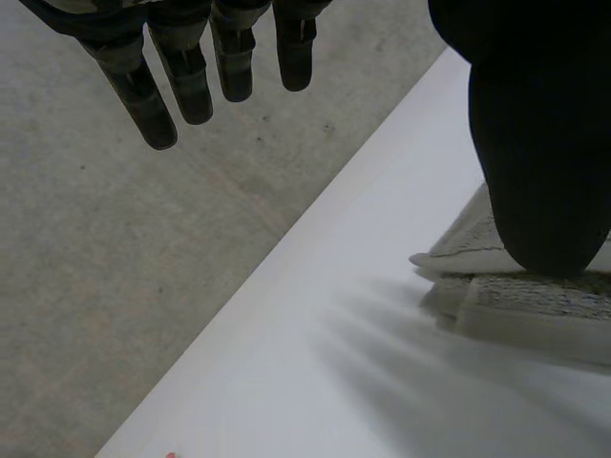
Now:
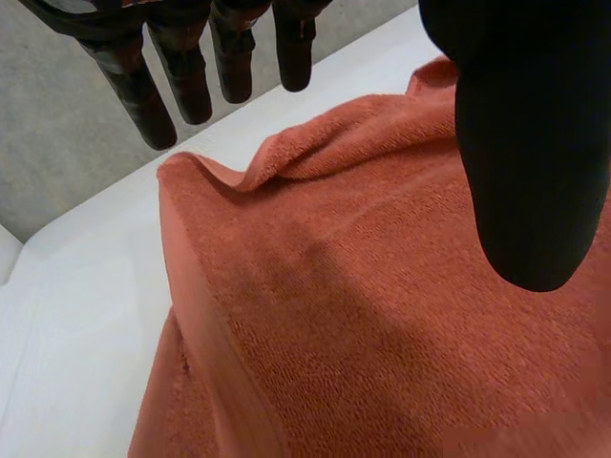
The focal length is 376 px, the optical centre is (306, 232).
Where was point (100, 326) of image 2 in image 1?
out of view
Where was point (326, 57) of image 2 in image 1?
[301, 215]
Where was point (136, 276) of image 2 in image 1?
out of view
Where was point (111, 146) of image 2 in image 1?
[119, 380]
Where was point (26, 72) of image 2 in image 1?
[28, 345]
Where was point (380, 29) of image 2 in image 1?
[343, 171]
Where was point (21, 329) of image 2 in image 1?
out of view
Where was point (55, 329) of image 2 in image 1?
out of view
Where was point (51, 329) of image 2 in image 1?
out of view
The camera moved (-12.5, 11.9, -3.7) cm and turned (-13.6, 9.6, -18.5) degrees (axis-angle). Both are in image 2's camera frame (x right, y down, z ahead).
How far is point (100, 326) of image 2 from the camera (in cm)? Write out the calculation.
Same point in image 1: out of view, so can't triangulate
Estimated depth ≈ 29.9 cm
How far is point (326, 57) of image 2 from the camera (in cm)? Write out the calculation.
Same point in image 1: (301, 215)
Lens distortion: small
Without the rotation = (301, 215) rotated by (13.6, -9.6, 18.5) degrees = (258, 112)
Shift in x = 258 − 326 = -68 px
Pixels from centre = 258 − 306 = -48 px
Depth = (focal length × move right − pixels from centre × move ahead) ÷ shift = (376 × (-12.5) − (-48) × (-3.7)) ÷ (-68) = (-4700 − 177.6) ÷ (-68) = -4877.6 ÷ (-68) = 71.7 cm
